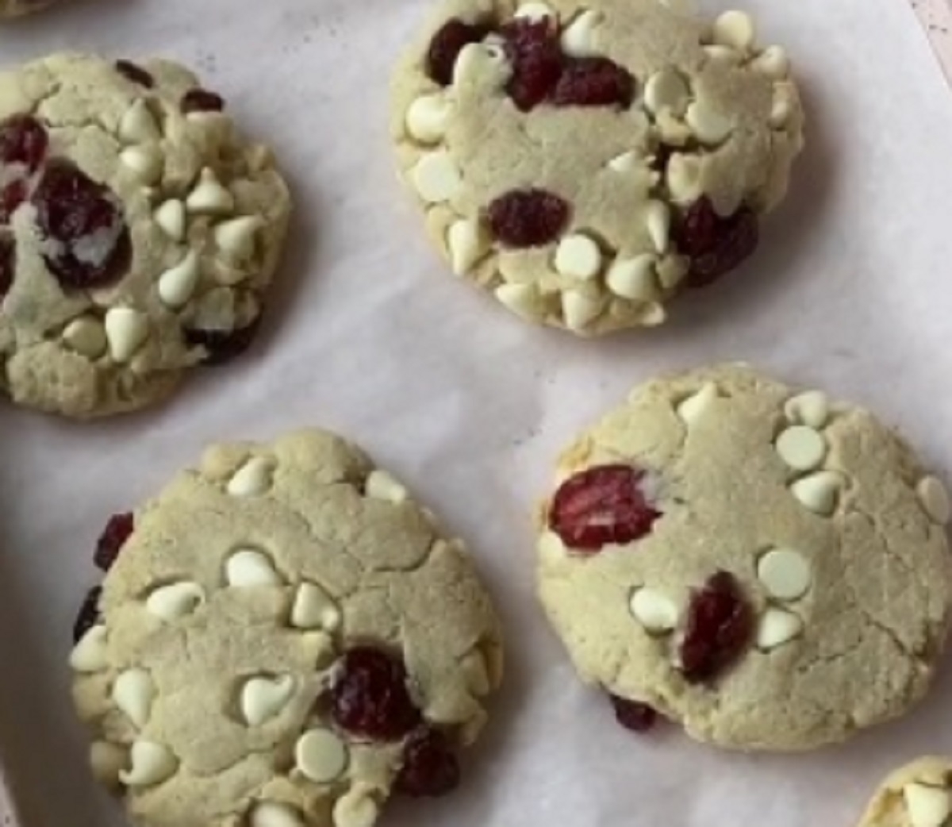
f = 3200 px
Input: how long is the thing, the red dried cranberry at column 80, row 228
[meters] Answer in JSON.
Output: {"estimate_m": 0.02}
